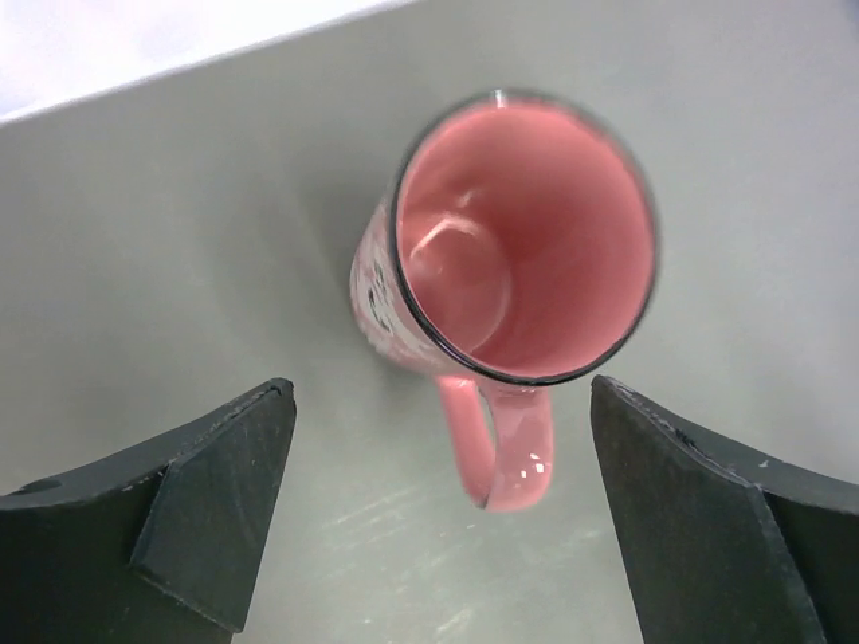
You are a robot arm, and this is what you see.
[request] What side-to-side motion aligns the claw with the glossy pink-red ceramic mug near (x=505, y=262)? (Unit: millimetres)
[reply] Probably 33 millimetres to the right.
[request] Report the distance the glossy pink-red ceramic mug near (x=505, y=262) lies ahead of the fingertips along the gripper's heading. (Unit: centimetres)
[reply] That'd be 11 centimetres.
